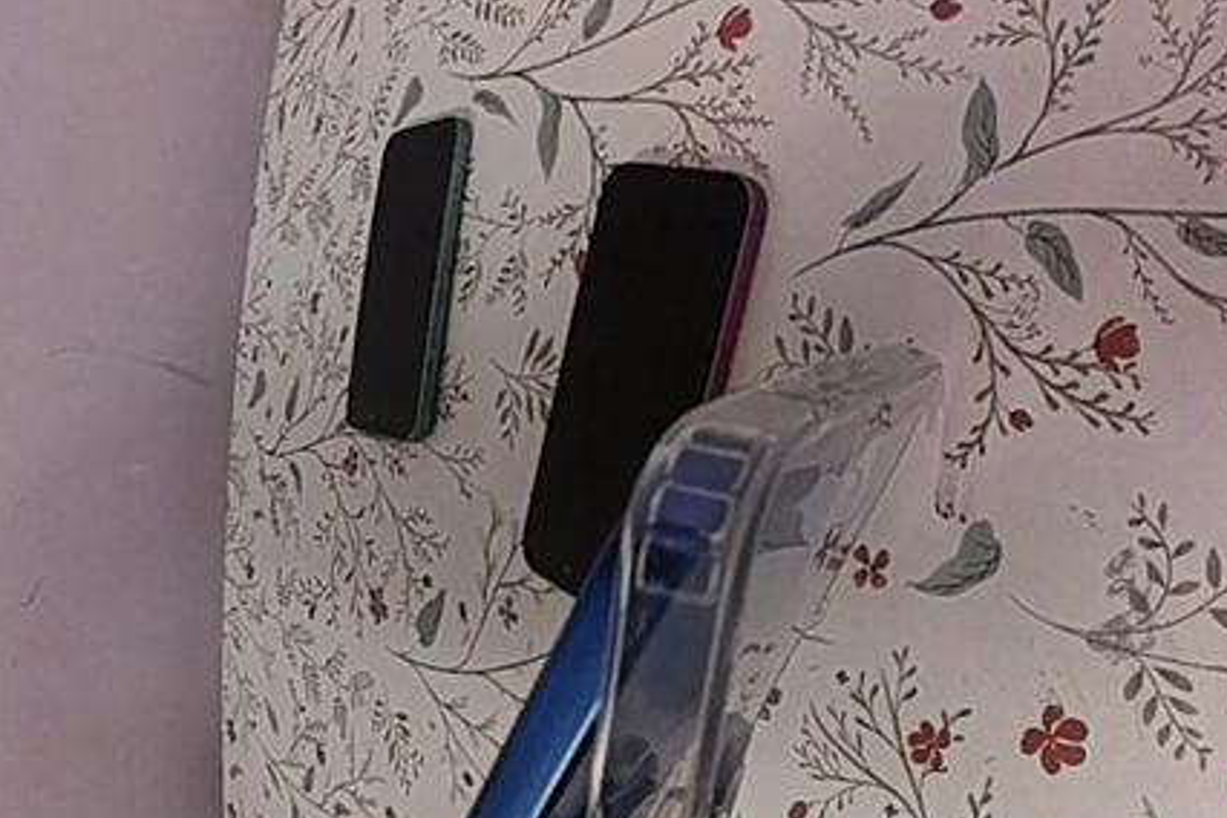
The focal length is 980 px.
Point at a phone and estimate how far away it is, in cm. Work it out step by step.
Position in the image: (398, 349)
Opposite edges: (386, 437), (428, 123)
Apparent span = √((428 - 386)² + (437 - 123)²) = 317 px
True span ≈ 14.6 cm
Depth = focal length × true span / apparent span = 980 × 14.6 / 317 = 45.1 cm
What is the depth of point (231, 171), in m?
0.69
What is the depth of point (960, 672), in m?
0.23
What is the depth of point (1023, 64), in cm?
22.3
